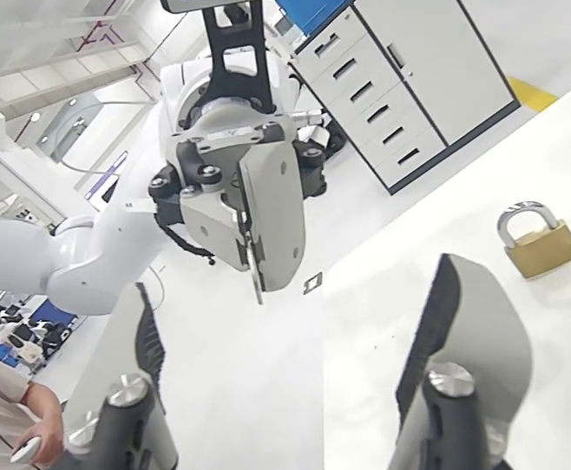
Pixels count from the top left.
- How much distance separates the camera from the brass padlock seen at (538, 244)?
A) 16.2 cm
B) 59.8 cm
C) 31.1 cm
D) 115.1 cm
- C) 31.1 cm
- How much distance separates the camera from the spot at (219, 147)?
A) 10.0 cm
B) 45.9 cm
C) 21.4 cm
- C) 21.4 cm
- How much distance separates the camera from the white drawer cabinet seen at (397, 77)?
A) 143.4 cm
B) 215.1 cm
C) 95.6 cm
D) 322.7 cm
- B) 215.1 cm
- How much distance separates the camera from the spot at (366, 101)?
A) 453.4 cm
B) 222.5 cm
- B) 222.5 cm
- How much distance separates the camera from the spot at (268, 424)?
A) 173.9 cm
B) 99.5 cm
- A) 173.9 cm
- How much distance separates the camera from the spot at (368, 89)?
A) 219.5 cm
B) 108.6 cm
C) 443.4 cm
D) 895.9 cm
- A) 219.5 cm
